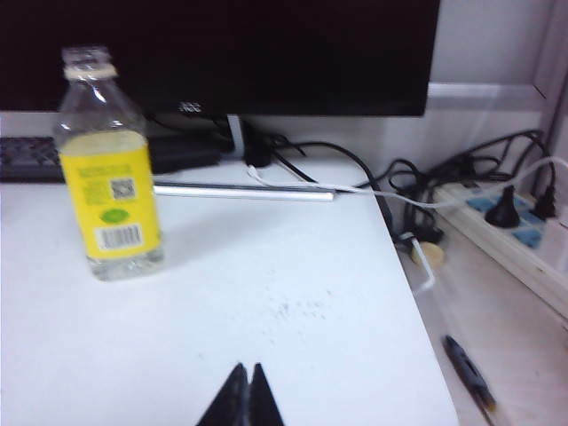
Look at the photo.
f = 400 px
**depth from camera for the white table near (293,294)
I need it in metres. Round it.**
The camera is 0.31 m from the white table near (293,294).

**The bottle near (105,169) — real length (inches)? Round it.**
Roughly 7 in at its longest.

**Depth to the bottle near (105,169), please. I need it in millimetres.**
That's 282 mm.

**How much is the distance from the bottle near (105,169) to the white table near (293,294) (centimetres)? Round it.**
Close to 16 cm.

